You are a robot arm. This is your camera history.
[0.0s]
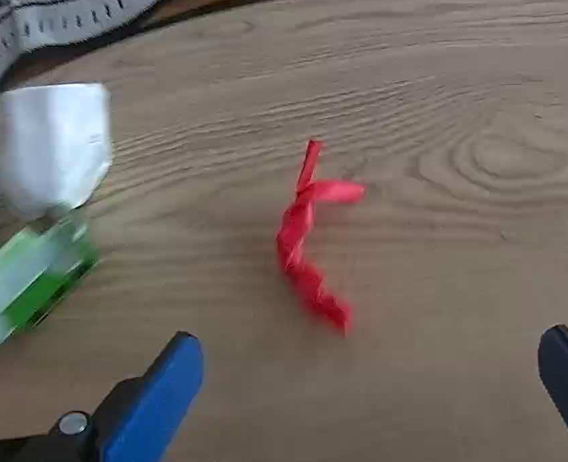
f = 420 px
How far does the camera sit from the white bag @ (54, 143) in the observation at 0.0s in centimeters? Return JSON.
{"estimate_cm": 16.4}
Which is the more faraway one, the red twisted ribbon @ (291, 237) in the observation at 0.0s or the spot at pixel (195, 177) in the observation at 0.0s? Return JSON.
{"estimate": "spot at pixel (195, 177) in the observation at 0.0s"}
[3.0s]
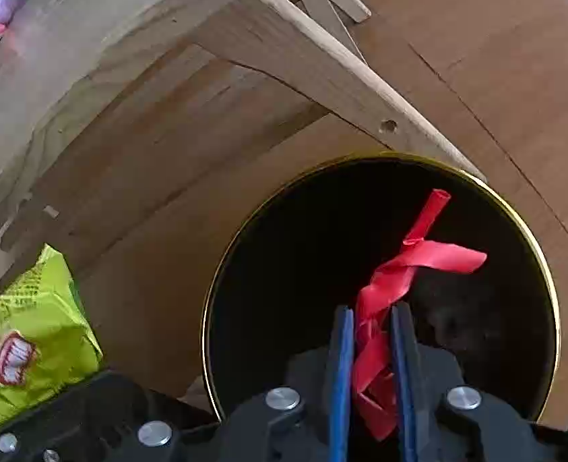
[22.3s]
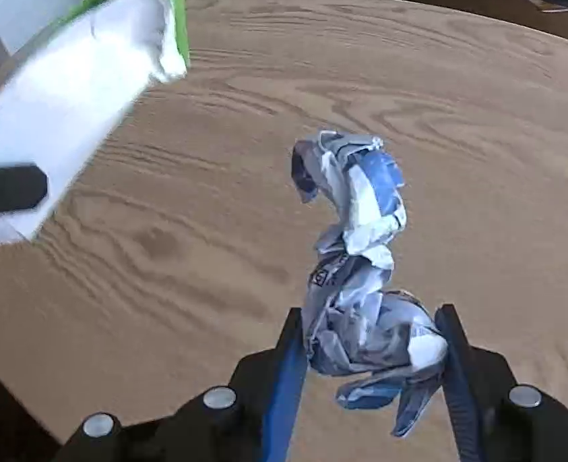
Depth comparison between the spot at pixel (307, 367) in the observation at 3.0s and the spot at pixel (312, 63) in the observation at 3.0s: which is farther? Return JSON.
{"estimate": "spot at pixel (312, 63) in the observation at 3.0s"}
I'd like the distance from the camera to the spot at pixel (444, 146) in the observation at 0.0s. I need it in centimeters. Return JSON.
{"estimate_cm": 17.7}
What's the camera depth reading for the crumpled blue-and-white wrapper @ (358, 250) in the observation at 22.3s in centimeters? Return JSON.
{"estimate_cm": 10.0}
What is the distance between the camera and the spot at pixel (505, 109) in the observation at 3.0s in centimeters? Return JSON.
{"estimate_cm": 52.7}
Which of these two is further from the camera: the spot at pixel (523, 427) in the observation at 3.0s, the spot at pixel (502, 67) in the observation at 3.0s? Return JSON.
{"estimate": "spot at pixel (502, 67) in the observation at 3.0s"}
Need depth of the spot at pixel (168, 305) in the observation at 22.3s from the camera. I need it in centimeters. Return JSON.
{"estimate_cm": 28.3}
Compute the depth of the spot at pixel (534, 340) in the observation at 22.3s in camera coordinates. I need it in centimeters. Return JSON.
{"estimate_cm": 21.5}
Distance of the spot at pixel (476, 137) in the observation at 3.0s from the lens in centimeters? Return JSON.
{"estimate_cm": 54.1}
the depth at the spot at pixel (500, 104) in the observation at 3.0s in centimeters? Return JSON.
{"estimate_cm": 53.2}
